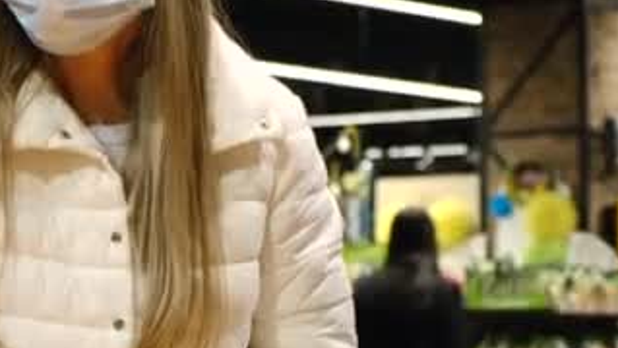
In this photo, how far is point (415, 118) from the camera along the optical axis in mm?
22278

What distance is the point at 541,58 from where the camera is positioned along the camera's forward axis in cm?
1288

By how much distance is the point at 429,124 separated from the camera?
25.1m

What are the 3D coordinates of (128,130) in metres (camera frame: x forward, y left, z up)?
(1.91, 0.18, 0.04)

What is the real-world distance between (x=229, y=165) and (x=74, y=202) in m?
0.16

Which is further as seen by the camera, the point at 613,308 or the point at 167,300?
the point at 613,308

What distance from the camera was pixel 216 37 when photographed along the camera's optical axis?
6.32 feet

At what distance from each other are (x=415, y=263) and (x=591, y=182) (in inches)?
207

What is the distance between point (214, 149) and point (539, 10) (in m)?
11.3

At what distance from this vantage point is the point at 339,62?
71.1ft

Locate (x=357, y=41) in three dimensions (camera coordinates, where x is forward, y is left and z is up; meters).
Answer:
(20.88, -0.54, 1.47)

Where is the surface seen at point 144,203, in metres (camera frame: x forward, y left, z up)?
(1.84, 0.16, -0.03)

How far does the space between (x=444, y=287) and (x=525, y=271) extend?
2.32 meters

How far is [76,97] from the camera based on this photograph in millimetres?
1926

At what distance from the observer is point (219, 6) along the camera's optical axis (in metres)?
2.19

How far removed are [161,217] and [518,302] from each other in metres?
7.61

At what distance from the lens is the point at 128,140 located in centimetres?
190

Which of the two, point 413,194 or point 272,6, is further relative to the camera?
point 272,6

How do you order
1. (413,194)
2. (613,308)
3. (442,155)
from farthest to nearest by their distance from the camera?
1. (442,155)
2. (413,194)
3. (613,308)

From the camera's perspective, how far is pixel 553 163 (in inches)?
495

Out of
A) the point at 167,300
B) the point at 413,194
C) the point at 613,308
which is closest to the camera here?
the point at 167,300

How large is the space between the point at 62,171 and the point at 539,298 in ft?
25.0

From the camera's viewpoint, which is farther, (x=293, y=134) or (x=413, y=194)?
(x=413, y=194)
